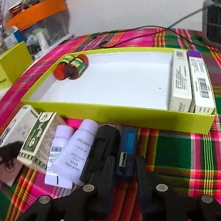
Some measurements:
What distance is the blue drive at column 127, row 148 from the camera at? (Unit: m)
approximately 0.122 m

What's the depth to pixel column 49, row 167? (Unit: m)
approximately 0.145 m

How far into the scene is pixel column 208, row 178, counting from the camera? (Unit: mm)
approximately 104 mm

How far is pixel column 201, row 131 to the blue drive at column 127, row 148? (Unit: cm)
approximately 8.5 cm

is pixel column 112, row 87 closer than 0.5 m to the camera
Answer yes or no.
yes

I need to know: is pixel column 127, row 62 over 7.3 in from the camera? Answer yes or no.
yes

